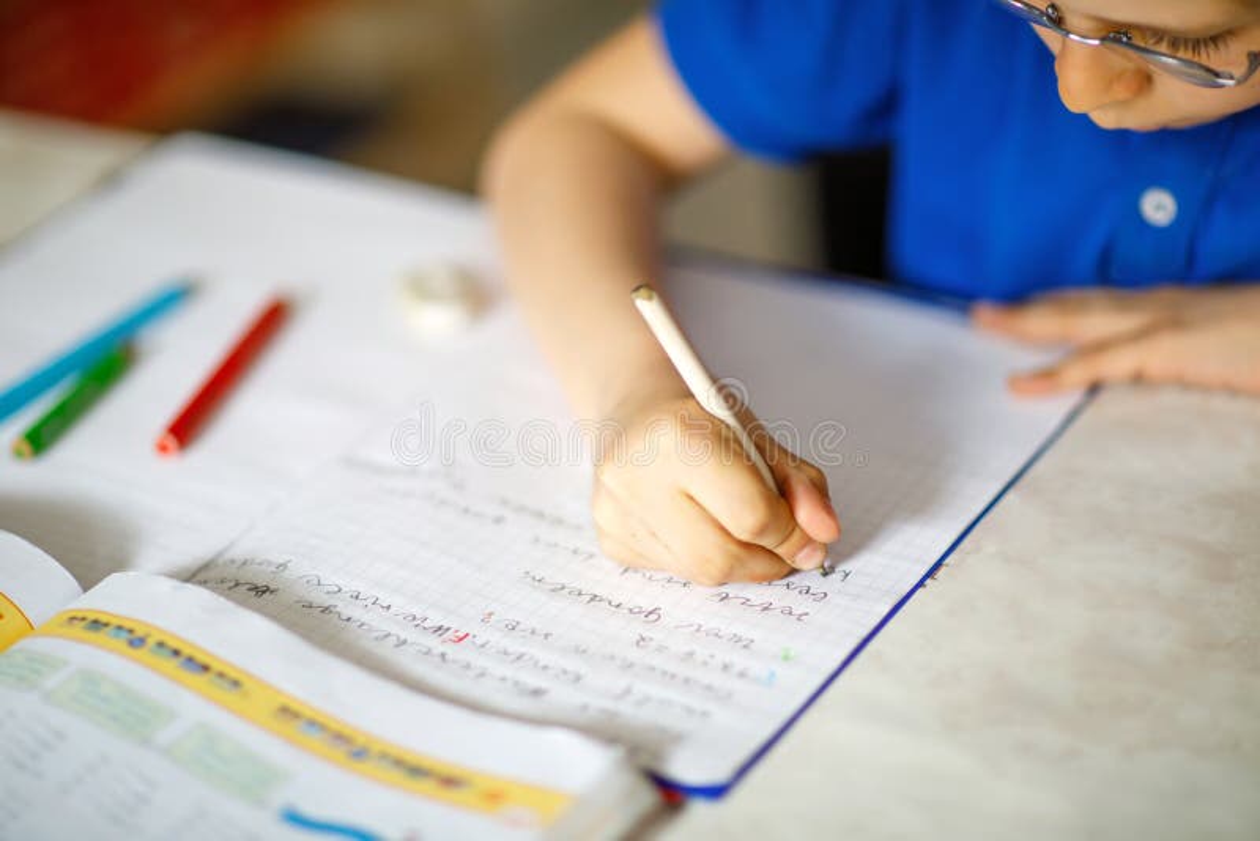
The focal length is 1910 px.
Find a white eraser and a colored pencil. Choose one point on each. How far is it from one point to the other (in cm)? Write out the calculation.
White eraser: pixel (440, 298), depth ≈ 81.2 cm
Colored pencil: pixel (222, 378), depth ≈ 78.0 cm
Difference in the image plane ≈ 9.2 cm
Depth difference = 81.2 - 78.0 = 3.2 cm
Distance = √(difference in the image plane² + depth difference²) = √(9.2² + 3.2²) = 9.7 cm
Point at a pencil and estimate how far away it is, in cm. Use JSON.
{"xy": [700, 381], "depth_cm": 65.5}
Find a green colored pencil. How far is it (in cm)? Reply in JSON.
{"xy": [74, 402], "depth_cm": 77.2}
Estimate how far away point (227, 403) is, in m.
0.775
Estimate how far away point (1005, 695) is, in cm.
61.6
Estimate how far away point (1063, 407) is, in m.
0.735
